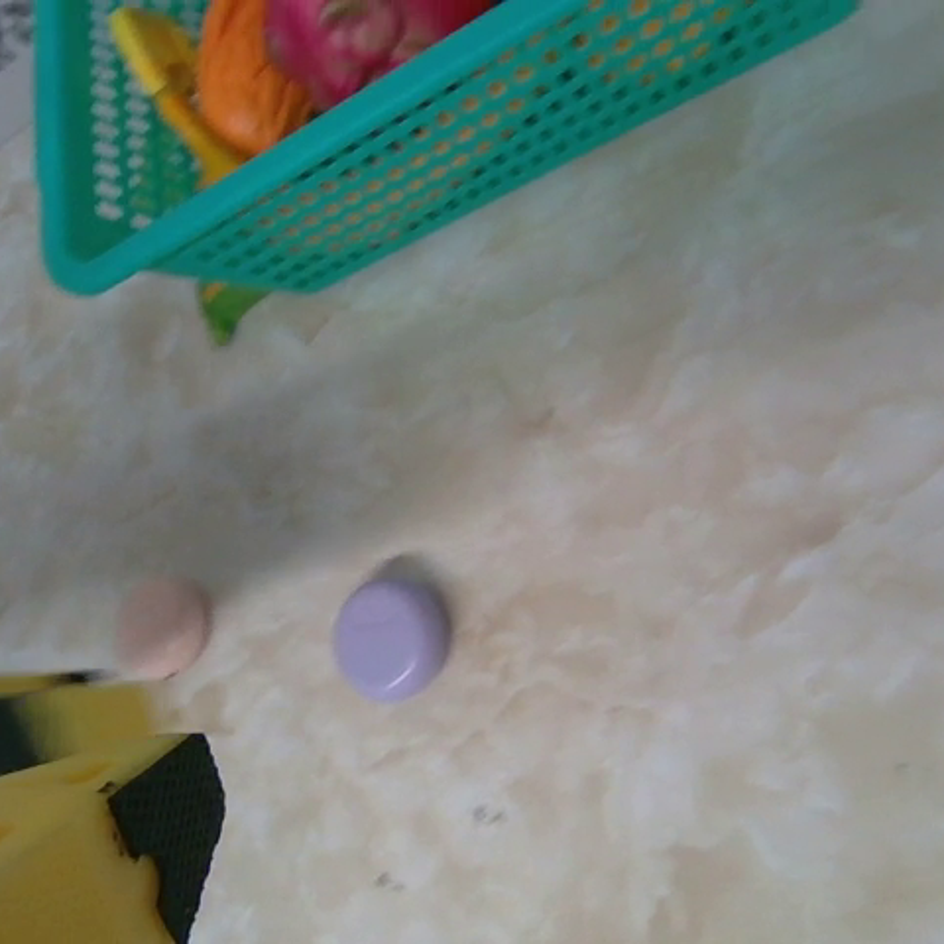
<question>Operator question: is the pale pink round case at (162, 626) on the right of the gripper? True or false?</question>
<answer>false</answer>
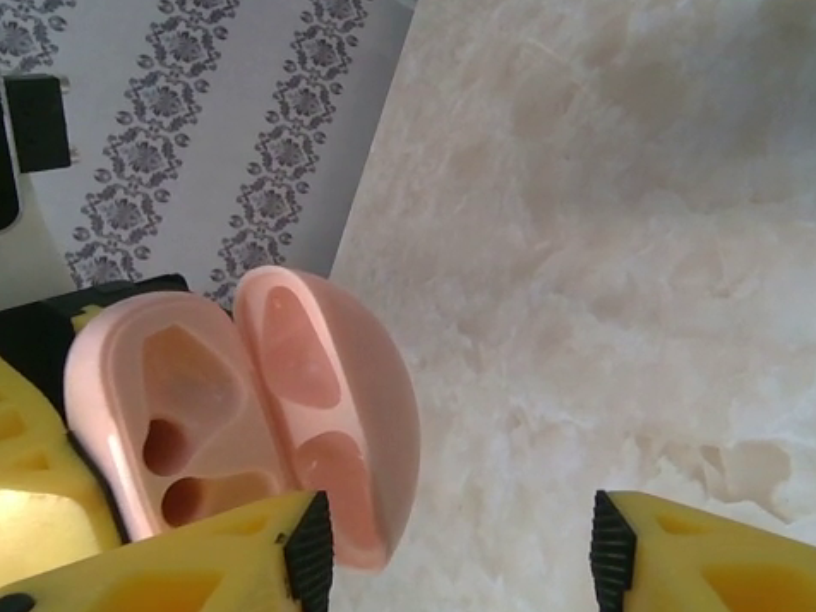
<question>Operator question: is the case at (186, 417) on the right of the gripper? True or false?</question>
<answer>false</answer>
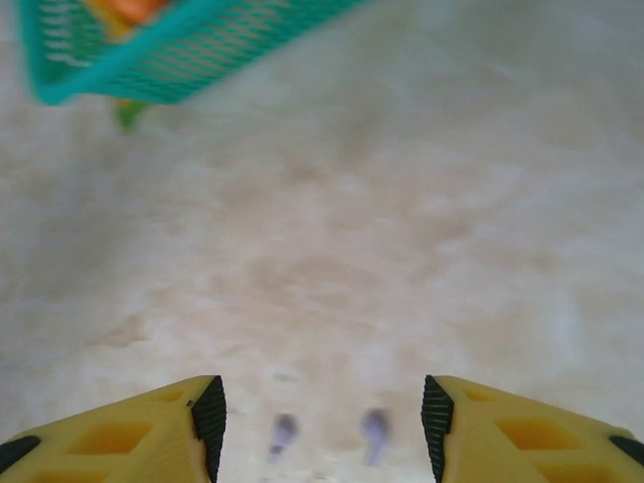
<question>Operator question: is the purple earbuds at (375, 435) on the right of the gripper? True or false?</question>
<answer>true</answer>
